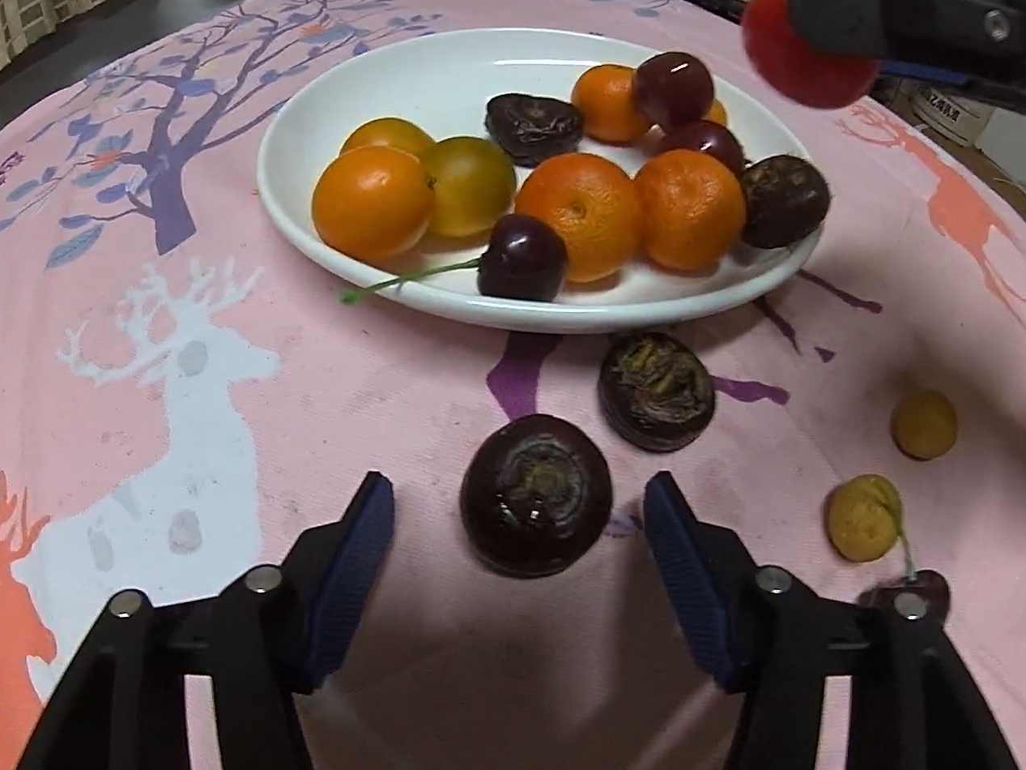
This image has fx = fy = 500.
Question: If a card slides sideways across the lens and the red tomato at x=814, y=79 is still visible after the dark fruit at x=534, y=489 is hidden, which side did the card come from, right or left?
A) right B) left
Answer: B

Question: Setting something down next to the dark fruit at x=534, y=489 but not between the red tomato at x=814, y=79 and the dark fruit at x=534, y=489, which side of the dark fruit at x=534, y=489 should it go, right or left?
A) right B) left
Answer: B

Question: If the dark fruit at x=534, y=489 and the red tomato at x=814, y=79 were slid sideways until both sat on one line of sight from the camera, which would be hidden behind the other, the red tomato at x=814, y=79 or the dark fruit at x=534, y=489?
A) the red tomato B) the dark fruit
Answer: B

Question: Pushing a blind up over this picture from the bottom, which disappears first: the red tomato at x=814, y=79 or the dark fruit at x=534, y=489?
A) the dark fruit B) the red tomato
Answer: A

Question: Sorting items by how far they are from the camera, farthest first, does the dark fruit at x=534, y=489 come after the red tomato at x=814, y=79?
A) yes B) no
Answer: B

